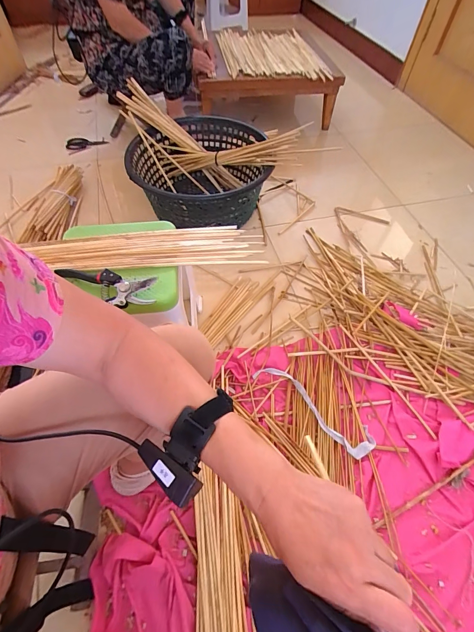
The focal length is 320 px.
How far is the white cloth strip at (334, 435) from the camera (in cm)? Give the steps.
Edge pixels: (265, 368), (371, 452)
True size ≈ 33.1 cm
Size in the image = √((371 − 265)² + (452 − 368)²) = 135 px
Depth = focal length × true size ÷ size in the image = 320 × 33.1 ÷ 135 = 78.5 cm
